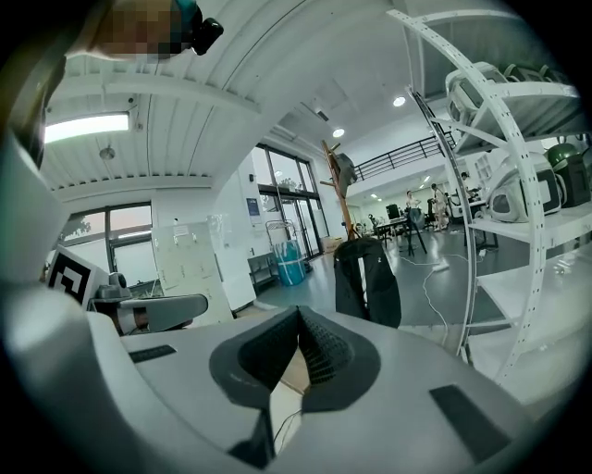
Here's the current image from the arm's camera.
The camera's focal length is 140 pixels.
(1) Which has the larger depth value, the spot at <253, 248> or the spot at <359, 170>?
Solution: The spot at <359, 170>
(2) What's the distance to the spot at <316, 154> from the camera position? (in meters)
Solution: Roughly 6.07 m
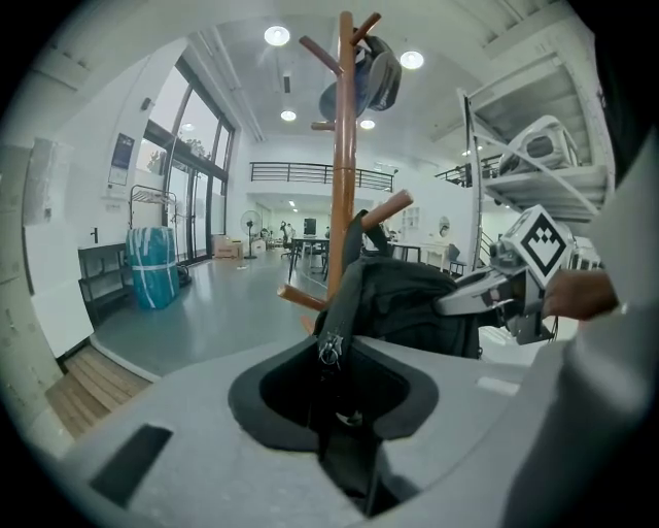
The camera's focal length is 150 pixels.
(3) Which has the larger depth value, the spot at <193, 187> or the spot at <234, 155>?
Solution: The spot at <234, 155>
(4) What's the distance to the spot at <343, 190> from the camera position? (in meters)
Solution: Roughly 0.20 m
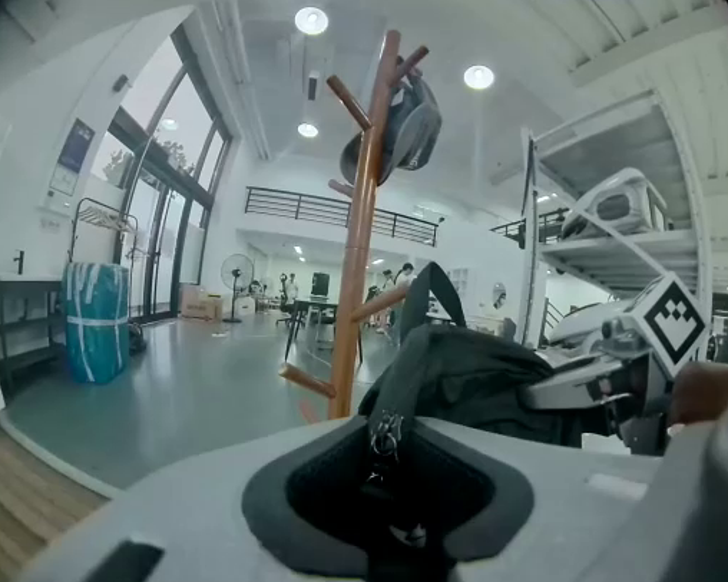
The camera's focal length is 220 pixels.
(5) Which has the larger depth value, the spot at <456, 131> or the spot at <424, 126>?
Solution: The spot at <456, 131>
(6) What's the distance to the spot at <344, 369> from the camera position? (in meters)
Solution: Roughly 0.28 m
